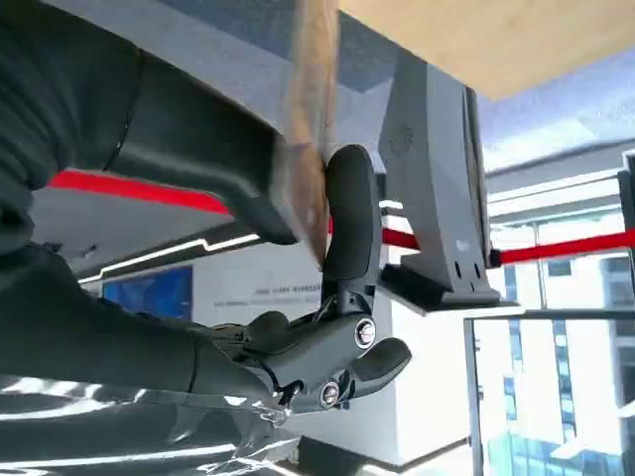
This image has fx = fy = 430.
Prompt: Would you say the point at (427,271) is behind the point at (364,450), depth-wise, from the camera's view?
Response: No

Prompt: Depth of the point at (449,293) from the viewer?
Response: 3.7 feet

Prompt: So how far away from us is the point at (431,289) in this picture?
Response: 3.8 feet

Prompt: The point at (386,443) from the point at (449,293), distance?
Response: 8.2 feet

Prompt: How far away does the point at (386,443) sit from the point where this was shot?
Response: 10.5 feet

Prompt: Looking at this photo, what's the depth of the point at (228,287)?
Response: 16.8 feet

